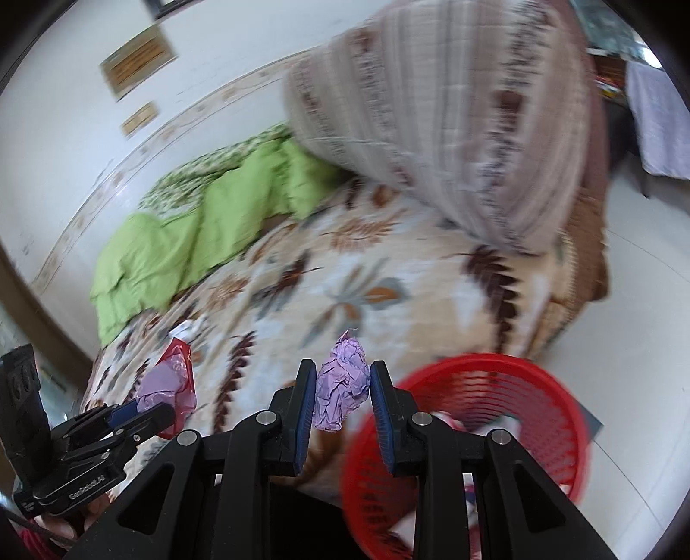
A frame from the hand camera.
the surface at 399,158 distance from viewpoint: 39 cm.
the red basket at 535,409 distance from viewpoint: 19 cm.
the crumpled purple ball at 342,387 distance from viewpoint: 12 cm.
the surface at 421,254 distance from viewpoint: 37 cm.
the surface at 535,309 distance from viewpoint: 27 cm.
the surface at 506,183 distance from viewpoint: 20 cm.
